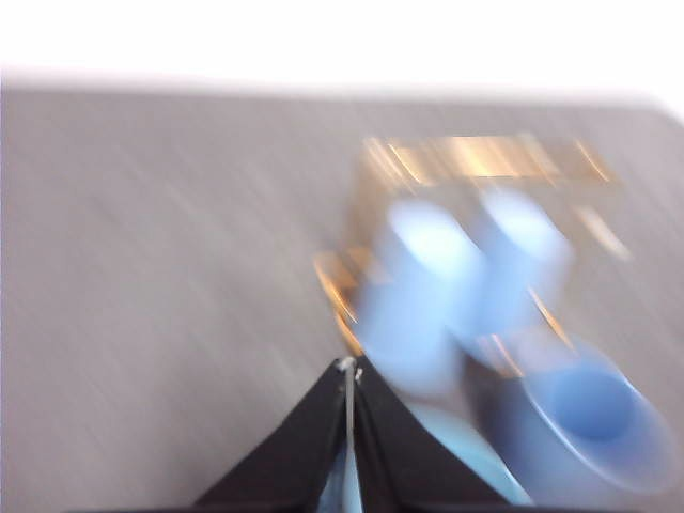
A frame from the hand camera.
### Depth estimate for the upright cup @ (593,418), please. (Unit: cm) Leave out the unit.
36.1

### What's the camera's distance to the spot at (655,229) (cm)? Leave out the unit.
67.9

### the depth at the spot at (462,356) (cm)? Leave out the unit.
46.7

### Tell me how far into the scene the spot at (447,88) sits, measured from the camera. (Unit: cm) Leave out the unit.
87.5

